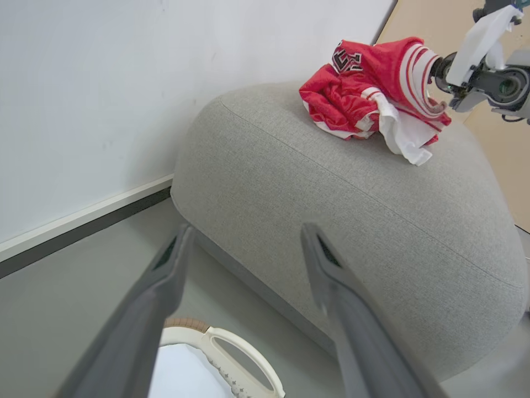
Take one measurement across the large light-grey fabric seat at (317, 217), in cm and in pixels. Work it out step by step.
True size ≈ 54.6 cm
Edges: (173, 180), (527, 272)
Apparent size = √((527 - 173)² + (272 - 180)²) = 366 px
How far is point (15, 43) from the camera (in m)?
0.283
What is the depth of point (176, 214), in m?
0.677
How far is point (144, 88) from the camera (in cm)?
45.8
